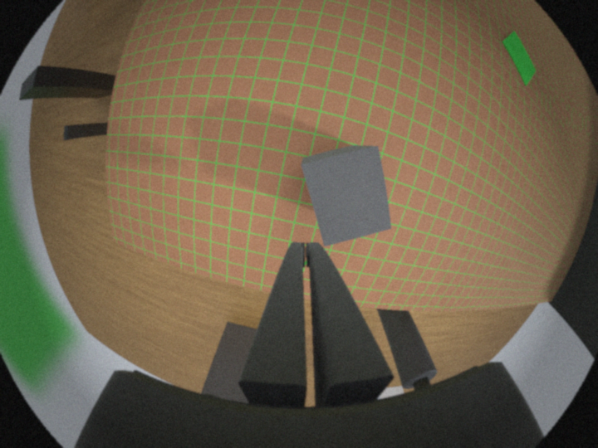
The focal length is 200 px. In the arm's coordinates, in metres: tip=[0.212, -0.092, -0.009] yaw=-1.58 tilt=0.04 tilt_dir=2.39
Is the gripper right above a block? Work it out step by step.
Block: at (347, 192)
Where the gripper would land: (305, 208)
Error right in the image ≈ 0.024 m
Error up in the image ≈ 0.030 m
Image right, in the arm's axes = (cos(yaw), sin(yaw)) = (cos(-1.58), sin(-1.58)) = (-0.009, -1.000)
Image up, in the arm's axes = (-sin(yaw), cos(yaw)) = (1.000, -0.009)
Move = error right × image right + error up × image up = 0.024 × (-0.009, -1.000) + 0.030 × (1.000, -0.009) = (0.030, -0.024) m
Target = tip + move = (0.212, -0.092) + (0.030, -0.024) = (0.242, -0.116) m
Distance to move = √(0.030² + (-0.024)²) = 0.038 m
Lined up (within 0.02 m)? 0.038 ≥ 0.02, so no
